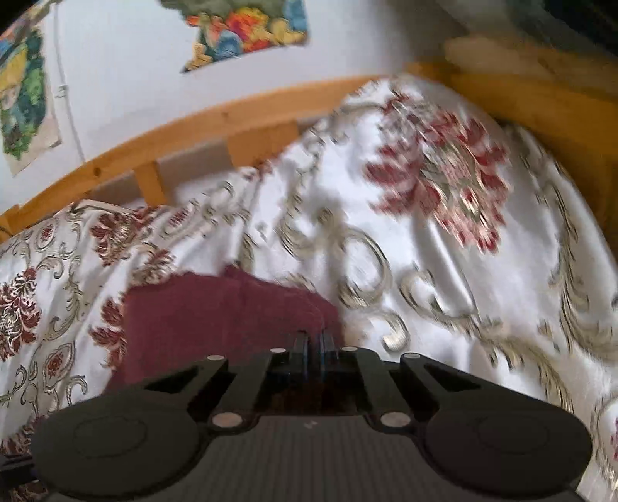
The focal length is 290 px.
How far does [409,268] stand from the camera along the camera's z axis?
202 mm

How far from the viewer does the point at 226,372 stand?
0.258ft

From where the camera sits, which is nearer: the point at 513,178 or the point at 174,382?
the point at 174,382

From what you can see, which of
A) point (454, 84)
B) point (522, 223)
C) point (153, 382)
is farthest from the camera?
point (454, 84)

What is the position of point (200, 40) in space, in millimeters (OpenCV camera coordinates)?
(-200, -410, 367)

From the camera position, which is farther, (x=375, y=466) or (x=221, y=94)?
(x=221, y=94)

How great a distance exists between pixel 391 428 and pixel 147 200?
547 mm

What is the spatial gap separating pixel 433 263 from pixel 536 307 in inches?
3.49

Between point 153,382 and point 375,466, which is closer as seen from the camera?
point 375,466

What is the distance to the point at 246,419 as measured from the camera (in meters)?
0.05

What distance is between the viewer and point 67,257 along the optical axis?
392mm

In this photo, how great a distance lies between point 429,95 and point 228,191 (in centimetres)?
30.2

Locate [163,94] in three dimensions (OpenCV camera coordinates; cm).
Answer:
(-27.9, -32.7, 41.5)

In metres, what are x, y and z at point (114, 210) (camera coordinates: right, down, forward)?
(-0.392, -0.113, 0.466)

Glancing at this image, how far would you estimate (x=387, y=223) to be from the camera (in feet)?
0.74

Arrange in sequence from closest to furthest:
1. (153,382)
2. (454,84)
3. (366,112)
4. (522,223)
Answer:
(153,382), (522,223), (366,112), (454,84)

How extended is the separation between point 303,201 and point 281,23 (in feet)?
1.21

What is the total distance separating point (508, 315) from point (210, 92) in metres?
0.54

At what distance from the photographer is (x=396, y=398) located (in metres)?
0.06

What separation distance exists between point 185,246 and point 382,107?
0.949ft

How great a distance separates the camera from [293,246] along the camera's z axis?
0.896 ft

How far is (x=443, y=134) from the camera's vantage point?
23.1cm

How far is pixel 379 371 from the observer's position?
8.2 cm
